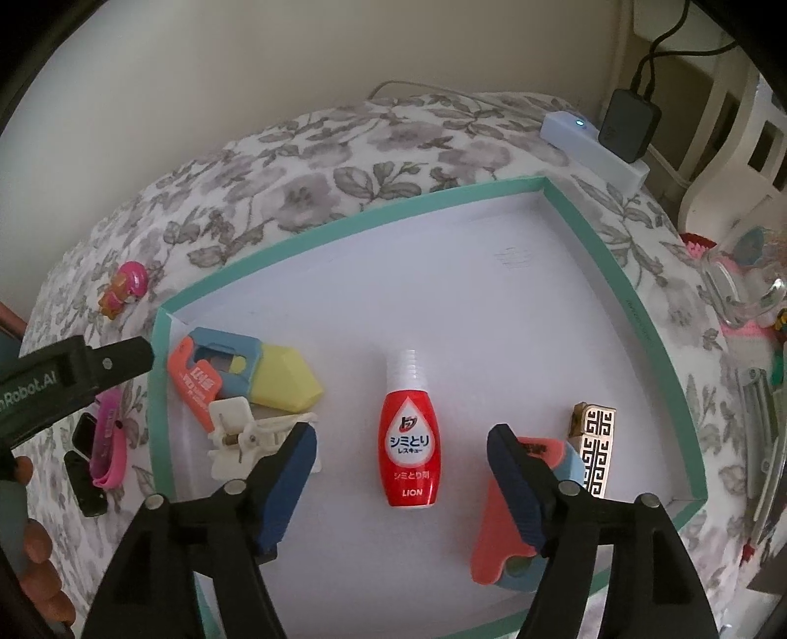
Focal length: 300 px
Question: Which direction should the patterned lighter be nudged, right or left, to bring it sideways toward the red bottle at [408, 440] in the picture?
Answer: Left

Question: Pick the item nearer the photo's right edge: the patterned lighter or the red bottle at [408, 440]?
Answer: The patterned lighter

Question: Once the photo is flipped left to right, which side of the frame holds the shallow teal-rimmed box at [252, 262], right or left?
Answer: Right

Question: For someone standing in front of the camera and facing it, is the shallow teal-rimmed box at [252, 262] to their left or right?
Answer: Right

